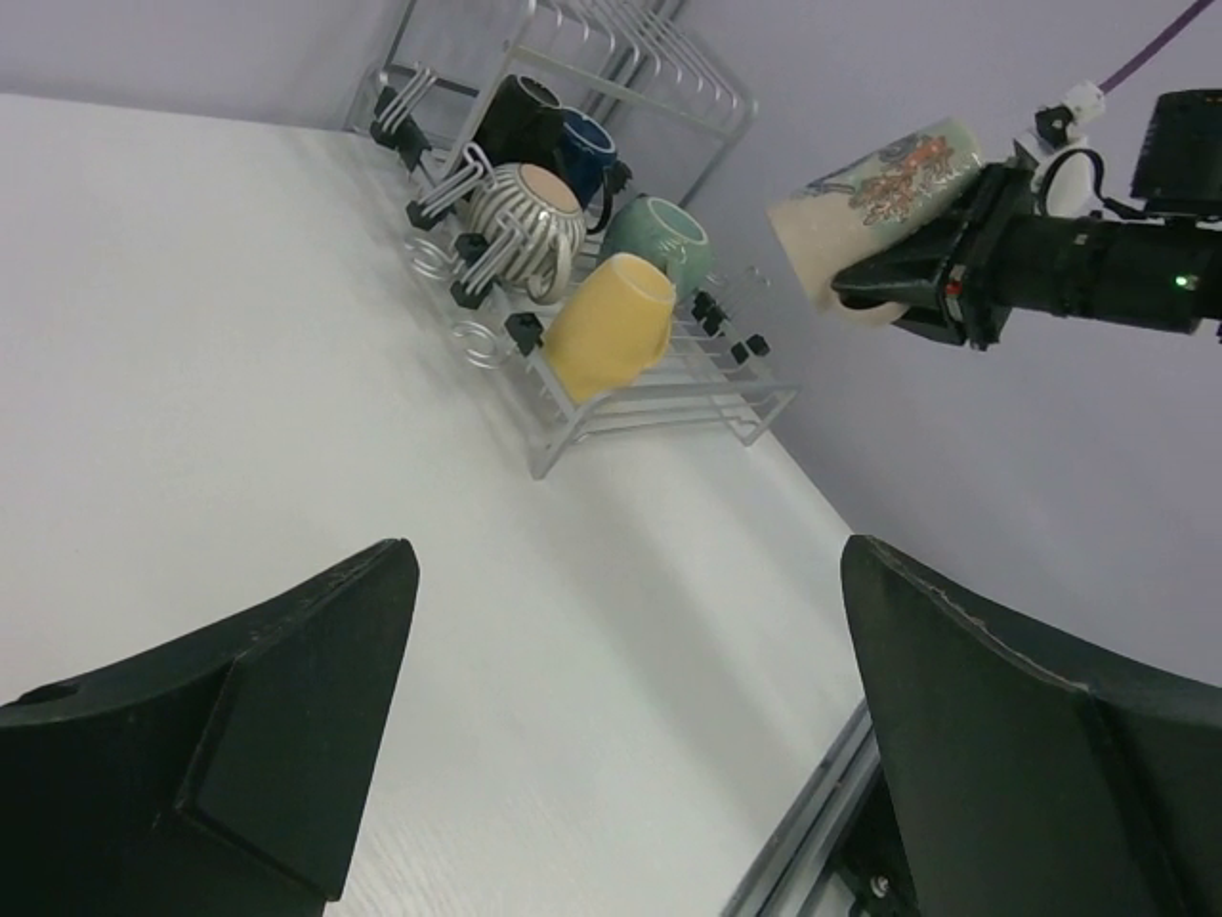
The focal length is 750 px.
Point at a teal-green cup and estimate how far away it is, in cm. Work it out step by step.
Pixel: (655, 230)
Edges: (612, 222), (711, 267)
Size in the image = √((711 - 612)² + (267 - 222)²) = 109 px
Physical size ≈ 10.7 cm
Distance from the camera = focal length · physical size / size in the image = 750 · 10.7 / 109 = 73.6 cm
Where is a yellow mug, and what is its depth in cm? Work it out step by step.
Pixel: (608, 333)
Edges: (562, 380), (665, 278)
Size in the image = √((665 - 562)² + (380 - 278)²) = 145 px
Physical size ≈ 11.0 cm
Distance from the camera = focal length · physical size / size in the image = 750 · 11.0 / 145 = 56.9 cm
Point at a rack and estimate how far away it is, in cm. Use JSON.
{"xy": [617, 48], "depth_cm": 83.0}
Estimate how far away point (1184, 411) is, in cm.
66.5
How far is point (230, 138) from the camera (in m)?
0.61
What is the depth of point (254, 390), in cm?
47.5
